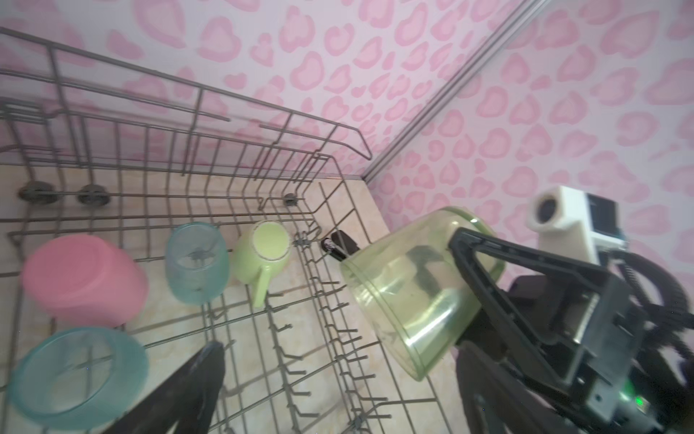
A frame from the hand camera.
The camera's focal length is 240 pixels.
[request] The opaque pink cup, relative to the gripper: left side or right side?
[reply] left
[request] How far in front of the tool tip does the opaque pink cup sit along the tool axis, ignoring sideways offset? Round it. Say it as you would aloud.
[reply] eleven centimetres
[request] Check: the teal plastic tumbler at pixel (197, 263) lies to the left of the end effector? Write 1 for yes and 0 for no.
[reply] 1
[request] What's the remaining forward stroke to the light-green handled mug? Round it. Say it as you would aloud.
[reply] twenty-one centimetres
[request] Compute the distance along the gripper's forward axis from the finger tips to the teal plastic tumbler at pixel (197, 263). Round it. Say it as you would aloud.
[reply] sixteen centimetres
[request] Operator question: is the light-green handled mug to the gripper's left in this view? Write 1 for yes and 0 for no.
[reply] 1
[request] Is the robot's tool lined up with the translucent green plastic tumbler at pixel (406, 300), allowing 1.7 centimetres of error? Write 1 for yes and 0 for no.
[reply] 0
